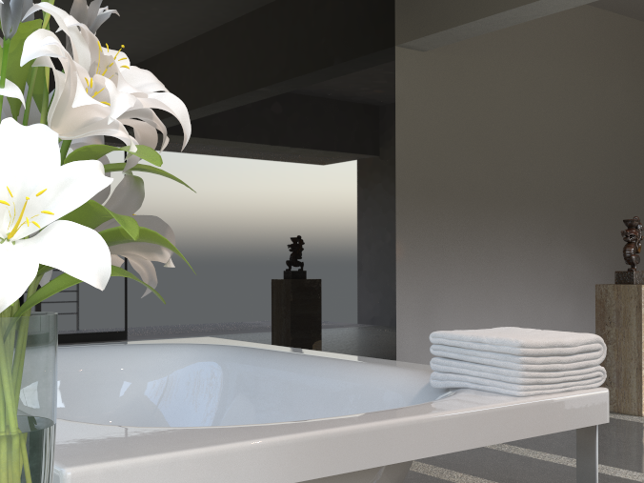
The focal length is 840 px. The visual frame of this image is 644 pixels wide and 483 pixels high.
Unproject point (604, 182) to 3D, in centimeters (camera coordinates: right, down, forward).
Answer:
(242, -51, 723)

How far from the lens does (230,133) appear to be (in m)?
5.02

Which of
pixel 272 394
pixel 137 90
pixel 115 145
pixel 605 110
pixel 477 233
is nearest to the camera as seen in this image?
pixel 137 90

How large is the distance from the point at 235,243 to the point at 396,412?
3.43 m

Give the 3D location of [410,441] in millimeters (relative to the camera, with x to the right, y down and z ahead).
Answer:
(170, 386, 1618)

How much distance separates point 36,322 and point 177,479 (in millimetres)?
461

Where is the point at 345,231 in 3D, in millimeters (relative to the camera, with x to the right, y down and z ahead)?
(153, -62, 5521)

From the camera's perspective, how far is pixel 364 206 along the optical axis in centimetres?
563

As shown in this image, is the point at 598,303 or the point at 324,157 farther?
the point at 324,157

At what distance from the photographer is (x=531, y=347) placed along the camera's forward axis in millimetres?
1884

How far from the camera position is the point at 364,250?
561cm

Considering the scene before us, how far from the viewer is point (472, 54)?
629 cm

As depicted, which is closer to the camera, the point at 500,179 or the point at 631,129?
the point at 500,179

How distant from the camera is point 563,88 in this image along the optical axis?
6.92 metres

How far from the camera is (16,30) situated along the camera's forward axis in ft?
3.01

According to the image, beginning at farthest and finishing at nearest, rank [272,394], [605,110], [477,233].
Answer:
[605,110]
[477,233]
[272,394]

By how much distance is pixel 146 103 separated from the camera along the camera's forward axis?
1010 millimetres

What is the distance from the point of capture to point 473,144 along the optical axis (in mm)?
6269

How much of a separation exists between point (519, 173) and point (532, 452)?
11.1 ft

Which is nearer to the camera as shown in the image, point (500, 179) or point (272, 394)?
point (272, 394)

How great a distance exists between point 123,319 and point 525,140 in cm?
357

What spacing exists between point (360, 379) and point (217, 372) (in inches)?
30.5

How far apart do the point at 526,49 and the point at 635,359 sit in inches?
121
